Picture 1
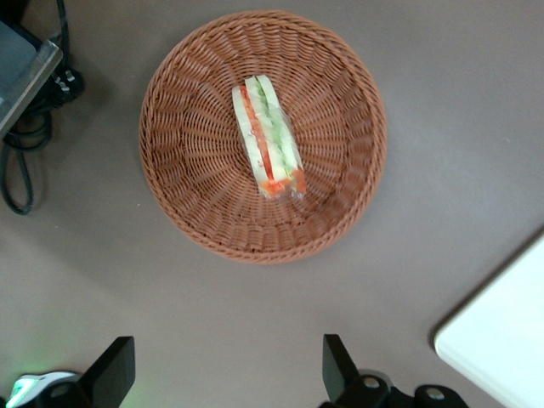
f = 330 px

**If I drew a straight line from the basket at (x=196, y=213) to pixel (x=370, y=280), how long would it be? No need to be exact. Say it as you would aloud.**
twenty-seven centimetres

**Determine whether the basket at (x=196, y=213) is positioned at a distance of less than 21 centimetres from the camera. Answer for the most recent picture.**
no

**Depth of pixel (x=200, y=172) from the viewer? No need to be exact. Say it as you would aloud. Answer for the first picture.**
forty-four centimetres

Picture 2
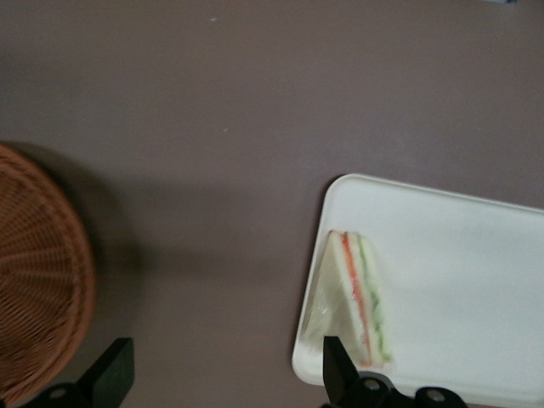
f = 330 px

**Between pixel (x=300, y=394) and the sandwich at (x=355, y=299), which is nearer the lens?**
the sandwich at (x=355, y=299)

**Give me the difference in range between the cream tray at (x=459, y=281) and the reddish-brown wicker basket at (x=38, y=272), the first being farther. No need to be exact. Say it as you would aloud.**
six centimetres

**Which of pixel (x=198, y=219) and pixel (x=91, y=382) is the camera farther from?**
pixel (x=198, y=219)

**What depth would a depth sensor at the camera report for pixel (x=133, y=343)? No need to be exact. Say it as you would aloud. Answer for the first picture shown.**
fifteen centimetres

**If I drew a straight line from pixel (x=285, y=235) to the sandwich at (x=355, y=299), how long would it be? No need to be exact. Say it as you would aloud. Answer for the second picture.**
eleven centimetres

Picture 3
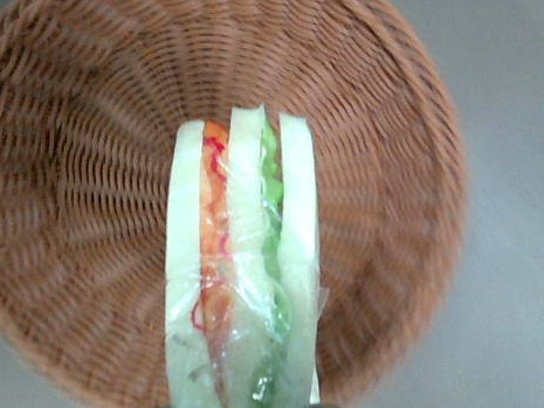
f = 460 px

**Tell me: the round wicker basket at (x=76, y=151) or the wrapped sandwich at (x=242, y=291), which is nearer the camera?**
the wrapped sandwich

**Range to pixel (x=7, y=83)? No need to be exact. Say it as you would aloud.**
twenty-seven centimetres

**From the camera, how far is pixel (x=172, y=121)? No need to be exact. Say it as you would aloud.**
twenty-nine centimetres

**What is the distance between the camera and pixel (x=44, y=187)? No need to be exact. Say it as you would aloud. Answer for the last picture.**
thirty centimetres

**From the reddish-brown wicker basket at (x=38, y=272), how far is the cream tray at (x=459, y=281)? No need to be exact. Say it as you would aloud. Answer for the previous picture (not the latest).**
fifty centimetres

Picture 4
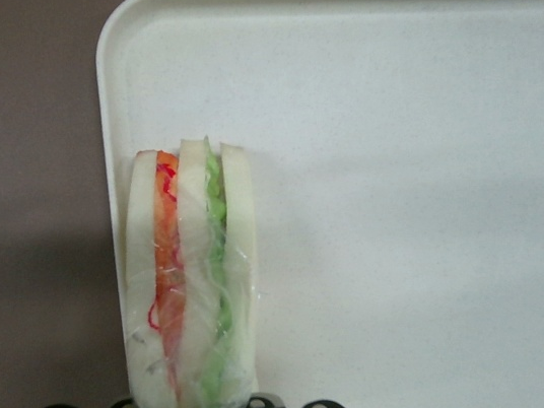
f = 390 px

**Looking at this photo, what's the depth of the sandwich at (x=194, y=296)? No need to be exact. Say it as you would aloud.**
thirteen centimetres

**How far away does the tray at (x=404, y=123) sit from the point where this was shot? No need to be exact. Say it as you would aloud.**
twenty-one centimetres

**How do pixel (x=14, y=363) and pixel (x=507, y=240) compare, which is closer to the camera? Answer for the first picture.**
pixel (x=507, y=240)

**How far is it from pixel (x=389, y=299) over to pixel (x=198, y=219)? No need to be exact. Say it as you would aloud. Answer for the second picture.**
twenty-six centimetres

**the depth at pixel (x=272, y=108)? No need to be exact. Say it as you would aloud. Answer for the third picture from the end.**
thirty-eight centimetres

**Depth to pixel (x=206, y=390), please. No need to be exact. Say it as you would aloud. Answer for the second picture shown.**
forty-two centimetres

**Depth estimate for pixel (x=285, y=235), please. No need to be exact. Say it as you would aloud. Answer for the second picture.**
forty centimetres

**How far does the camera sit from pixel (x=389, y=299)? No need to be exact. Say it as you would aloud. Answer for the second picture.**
forty-two centimetres

